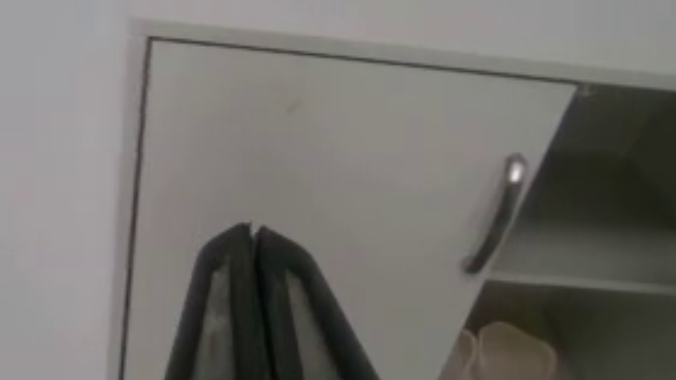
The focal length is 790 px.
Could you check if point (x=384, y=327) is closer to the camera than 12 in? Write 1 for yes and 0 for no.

0

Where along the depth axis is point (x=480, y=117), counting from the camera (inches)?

21.2

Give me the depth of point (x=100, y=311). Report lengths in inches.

38.7

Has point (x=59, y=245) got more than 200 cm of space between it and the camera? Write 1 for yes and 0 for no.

0

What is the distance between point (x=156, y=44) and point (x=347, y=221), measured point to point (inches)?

7.3

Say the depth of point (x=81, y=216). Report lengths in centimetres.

90.0

